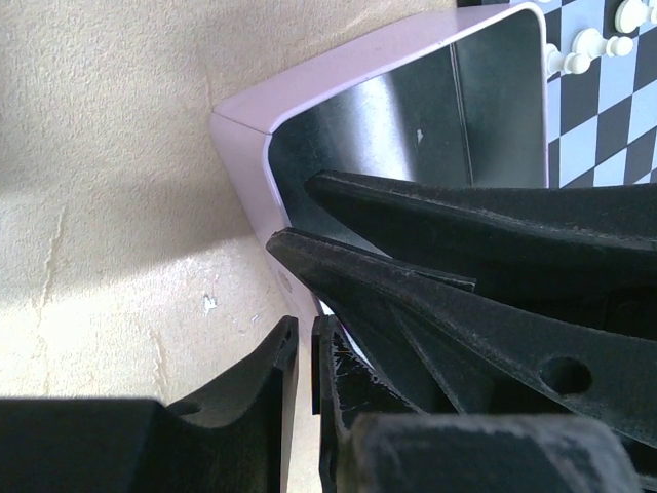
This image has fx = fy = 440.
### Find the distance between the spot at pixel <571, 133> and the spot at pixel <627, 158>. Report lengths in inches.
3in

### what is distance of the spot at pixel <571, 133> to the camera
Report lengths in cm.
24cm

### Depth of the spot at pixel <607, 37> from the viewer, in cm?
22cm

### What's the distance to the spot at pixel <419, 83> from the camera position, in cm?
18cm

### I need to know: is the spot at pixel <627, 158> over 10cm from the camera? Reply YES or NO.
YES

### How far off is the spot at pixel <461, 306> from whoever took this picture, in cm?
10cm

